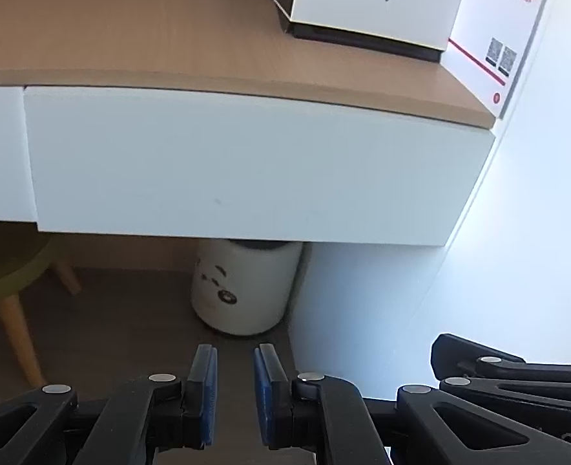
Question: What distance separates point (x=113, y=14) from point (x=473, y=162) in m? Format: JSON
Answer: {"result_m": 0.438}

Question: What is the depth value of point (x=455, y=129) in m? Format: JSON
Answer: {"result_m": 0.462}

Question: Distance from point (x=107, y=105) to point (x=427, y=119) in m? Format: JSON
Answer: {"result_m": 0.304}

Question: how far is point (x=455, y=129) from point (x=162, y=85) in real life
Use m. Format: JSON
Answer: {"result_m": 0.286}

